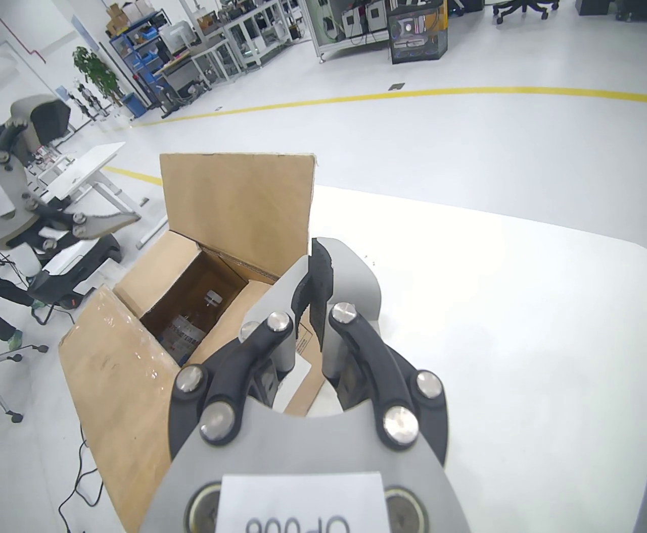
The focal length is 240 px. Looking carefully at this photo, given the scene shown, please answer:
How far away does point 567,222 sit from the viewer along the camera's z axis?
0.89 m

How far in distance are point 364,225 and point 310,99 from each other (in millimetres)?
2637

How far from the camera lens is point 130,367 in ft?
0.82

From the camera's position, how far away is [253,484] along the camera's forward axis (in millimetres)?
46

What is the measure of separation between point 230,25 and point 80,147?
3.83m

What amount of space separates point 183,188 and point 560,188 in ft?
4.73

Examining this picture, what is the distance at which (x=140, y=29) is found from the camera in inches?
162.22

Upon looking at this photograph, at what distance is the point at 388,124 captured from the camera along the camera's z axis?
1744 millimetres

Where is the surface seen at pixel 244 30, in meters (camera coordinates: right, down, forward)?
(-1.158, -3.744, 3.781)

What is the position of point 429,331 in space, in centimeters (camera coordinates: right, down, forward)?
(15.4, 10.1, 32.1)

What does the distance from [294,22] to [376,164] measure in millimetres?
4638

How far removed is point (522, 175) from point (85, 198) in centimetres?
494.7

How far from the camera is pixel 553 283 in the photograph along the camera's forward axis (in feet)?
0.96

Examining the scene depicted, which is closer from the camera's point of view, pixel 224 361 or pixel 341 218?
pixel 224 361

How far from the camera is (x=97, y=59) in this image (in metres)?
4.18

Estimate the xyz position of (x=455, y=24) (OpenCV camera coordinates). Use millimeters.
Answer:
(1603, -2644, 2511)

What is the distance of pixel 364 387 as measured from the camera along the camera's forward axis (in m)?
0.07

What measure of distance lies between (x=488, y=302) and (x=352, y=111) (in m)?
2.19

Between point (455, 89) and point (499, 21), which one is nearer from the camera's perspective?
point (455, 89)

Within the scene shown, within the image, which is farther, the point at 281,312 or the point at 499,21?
the point at 499,21

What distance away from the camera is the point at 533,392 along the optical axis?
0.799 ft

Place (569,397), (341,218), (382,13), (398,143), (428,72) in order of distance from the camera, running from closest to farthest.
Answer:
(569,397), (341,218), (398,143), (428,72), (382,13)

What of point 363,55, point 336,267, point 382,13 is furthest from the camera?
point 363,55
